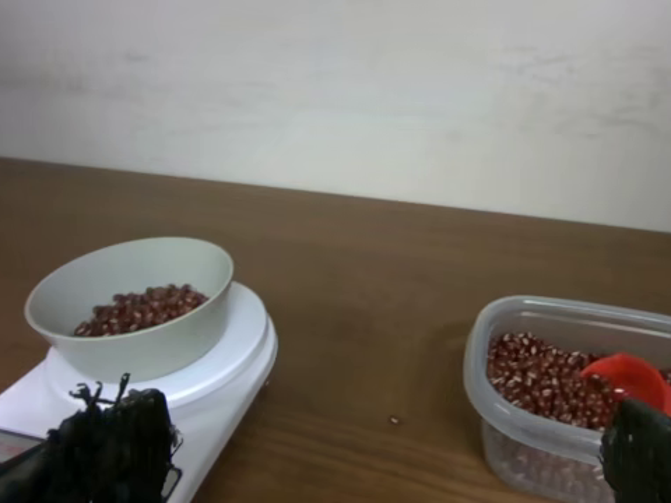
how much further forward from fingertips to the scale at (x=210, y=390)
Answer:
6.0 inches
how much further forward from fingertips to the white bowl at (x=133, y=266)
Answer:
9.1 inches
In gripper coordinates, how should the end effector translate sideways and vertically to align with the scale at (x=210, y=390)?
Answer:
4.7 inches left / 5.1 inches down
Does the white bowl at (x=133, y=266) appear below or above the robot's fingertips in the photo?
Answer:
above
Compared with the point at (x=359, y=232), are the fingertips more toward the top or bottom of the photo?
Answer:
bottom
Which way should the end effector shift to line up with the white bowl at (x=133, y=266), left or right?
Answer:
left
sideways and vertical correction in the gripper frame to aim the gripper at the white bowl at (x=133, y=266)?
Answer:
7.8 inches left / 3.2 inches down
